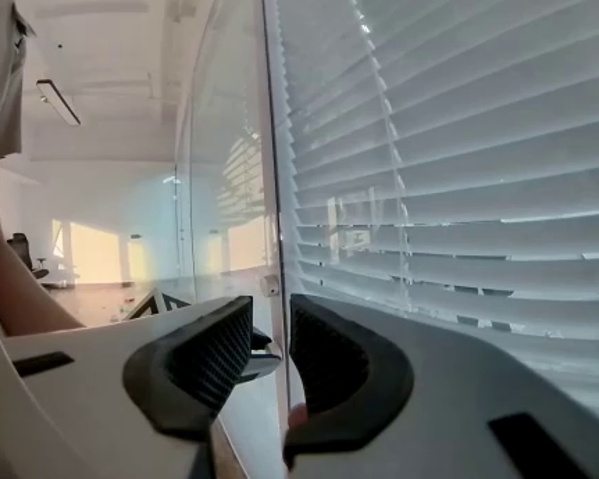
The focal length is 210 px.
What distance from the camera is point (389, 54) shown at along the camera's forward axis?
12.0 cm

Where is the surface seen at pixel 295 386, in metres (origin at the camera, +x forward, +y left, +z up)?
(0.293, 0.001, -0.219)

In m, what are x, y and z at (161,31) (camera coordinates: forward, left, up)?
(1.265, 1.471, 2.213)

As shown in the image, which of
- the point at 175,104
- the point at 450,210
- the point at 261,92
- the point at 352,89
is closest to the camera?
the point at 450,210

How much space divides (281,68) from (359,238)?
250 millimetres

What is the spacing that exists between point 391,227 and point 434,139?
7.1 centimetres

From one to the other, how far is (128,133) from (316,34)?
15.531 feet

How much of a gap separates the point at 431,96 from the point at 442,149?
0.121ft

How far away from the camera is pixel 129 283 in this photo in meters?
3.451

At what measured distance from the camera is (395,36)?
11.0 cm

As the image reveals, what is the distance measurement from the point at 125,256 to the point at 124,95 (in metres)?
3.020

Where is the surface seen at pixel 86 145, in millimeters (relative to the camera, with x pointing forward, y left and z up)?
(2543, 4076, 1610)

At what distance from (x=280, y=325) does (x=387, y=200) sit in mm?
227

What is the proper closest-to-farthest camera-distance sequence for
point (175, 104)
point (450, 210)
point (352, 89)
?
point (450, 210), point (352, 89), point (175, 104)

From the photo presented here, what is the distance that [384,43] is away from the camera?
0.391 ft

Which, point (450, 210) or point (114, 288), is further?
point (114, 288)

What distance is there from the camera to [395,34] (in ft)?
0.358

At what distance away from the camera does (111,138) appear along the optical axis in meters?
2.801

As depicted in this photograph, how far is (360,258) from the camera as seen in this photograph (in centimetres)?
19.3

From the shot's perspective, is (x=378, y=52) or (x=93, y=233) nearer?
(x=378, y=52)

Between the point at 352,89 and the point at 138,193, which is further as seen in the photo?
the point at 138,193

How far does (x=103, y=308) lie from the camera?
9.996 ft

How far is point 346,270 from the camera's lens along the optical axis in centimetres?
20.9
